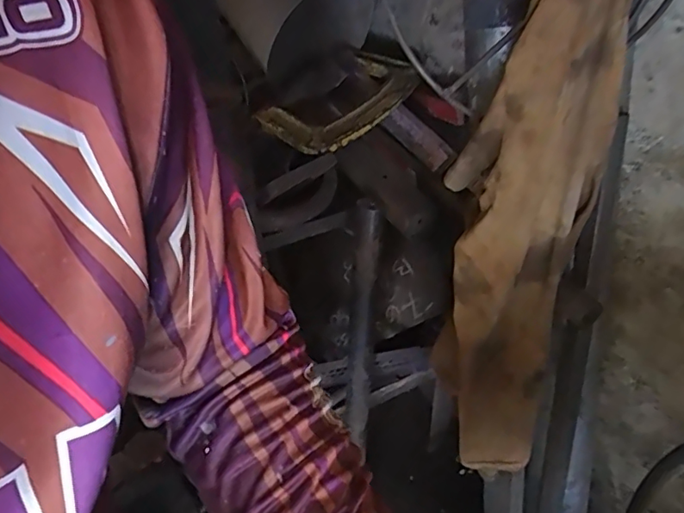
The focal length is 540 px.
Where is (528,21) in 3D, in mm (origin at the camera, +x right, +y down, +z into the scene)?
(135, -171, 393)

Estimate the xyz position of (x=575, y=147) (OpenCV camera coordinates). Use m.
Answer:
(0.198, -0.092, 0.458)

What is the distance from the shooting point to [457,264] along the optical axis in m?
0.544

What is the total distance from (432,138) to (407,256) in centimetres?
23.8

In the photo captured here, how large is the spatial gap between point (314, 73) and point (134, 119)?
0.746 meters

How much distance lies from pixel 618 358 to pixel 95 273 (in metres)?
0.729

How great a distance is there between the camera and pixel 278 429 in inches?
11.37

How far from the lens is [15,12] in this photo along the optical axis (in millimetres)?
165

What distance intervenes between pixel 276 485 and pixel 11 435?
132mm

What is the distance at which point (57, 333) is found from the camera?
19.6cm

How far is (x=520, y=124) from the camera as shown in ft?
1.467

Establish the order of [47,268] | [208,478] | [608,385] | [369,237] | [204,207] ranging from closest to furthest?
[47,268], [204,207], [208,478], [369,237], [608,385]

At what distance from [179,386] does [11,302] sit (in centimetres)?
12.7

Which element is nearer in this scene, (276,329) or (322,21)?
(276,329)

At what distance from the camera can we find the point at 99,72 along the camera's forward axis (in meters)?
0.182

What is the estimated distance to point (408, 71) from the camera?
2.627 ft

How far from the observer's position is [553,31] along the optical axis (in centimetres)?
40.2

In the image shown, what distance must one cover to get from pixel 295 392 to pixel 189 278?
90mm

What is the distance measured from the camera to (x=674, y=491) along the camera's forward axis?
0.732m

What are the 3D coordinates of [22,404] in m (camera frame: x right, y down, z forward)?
(-0.113, 0.052, 0.191)

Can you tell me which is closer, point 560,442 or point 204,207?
point 204,207

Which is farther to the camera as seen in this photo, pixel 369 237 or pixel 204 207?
pixel 369 237

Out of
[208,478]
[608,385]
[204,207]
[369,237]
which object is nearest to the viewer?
[204,207]
